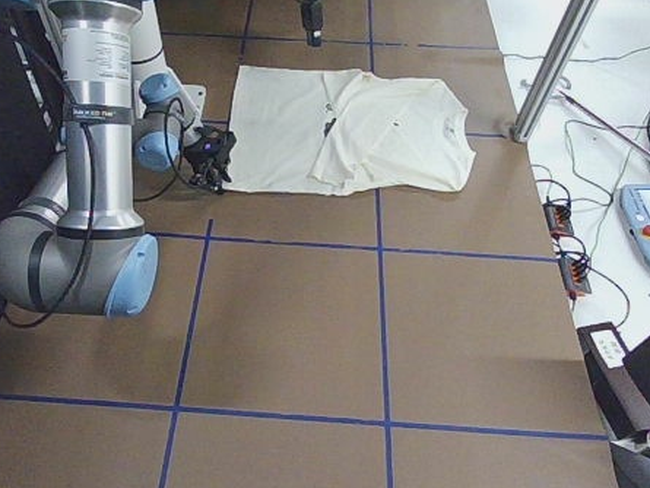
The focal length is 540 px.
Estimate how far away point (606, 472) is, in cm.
95.6
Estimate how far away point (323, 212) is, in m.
1.298
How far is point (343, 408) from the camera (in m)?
1.022
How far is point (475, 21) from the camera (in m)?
1.775
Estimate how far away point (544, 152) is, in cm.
156.8
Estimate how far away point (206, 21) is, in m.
1.766
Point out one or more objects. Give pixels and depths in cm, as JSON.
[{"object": "small black electronics box", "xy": [557, 215], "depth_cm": 137.8}, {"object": "aluminium frame post", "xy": [570, 35], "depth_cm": 117.3}]
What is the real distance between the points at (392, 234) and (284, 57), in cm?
72.1
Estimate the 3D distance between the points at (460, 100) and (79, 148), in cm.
118.5
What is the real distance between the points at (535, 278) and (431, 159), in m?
0.400
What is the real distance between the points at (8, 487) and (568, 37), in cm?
143.3
